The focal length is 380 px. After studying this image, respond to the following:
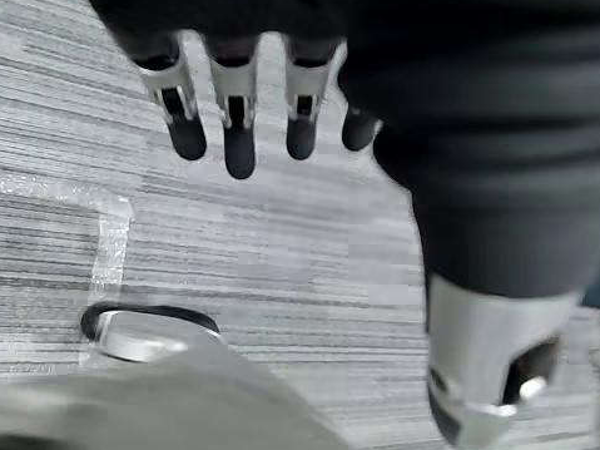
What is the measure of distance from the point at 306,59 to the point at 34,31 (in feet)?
1.876

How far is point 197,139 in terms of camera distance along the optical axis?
0.169 meters

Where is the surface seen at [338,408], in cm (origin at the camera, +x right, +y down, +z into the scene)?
(6.9, 32.3, 66.8)

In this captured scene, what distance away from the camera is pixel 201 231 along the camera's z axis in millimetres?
592

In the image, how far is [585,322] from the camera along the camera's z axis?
1.040 m

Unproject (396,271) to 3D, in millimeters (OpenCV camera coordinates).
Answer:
(191, 92, 762)

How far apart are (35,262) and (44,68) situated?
0.884ft

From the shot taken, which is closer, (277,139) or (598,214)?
(598,214)

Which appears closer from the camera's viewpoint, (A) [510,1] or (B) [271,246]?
(A) [510,1]

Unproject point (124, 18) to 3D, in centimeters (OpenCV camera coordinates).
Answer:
(-3.6, -4.3, 7.8)

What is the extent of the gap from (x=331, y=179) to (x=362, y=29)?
66.3 cm

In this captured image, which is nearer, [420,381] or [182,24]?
[182,24]

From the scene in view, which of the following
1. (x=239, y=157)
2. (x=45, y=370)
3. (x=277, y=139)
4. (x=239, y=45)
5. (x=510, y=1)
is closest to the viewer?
(x=510, y=1)

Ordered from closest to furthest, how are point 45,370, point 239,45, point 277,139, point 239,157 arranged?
point 239,45 < point 239,157 < point 45,370 < point 277,139

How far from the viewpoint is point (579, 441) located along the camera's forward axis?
971 mm

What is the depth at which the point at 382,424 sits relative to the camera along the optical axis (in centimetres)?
70.6

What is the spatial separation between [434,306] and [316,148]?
65.7cm

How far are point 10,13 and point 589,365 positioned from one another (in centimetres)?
142.0

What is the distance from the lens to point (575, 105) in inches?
1.89

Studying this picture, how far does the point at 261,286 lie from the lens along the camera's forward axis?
0.627m

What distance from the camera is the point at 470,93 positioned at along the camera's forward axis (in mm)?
51

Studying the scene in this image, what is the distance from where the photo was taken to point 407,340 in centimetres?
75.5

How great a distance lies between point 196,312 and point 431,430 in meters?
0.533
